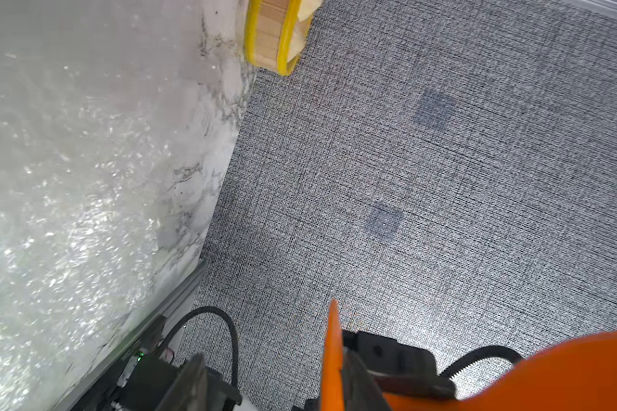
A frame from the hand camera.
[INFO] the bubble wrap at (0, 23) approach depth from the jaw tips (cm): 8.3
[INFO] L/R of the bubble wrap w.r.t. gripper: left
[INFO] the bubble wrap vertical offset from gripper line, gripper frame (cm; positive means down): -8.5
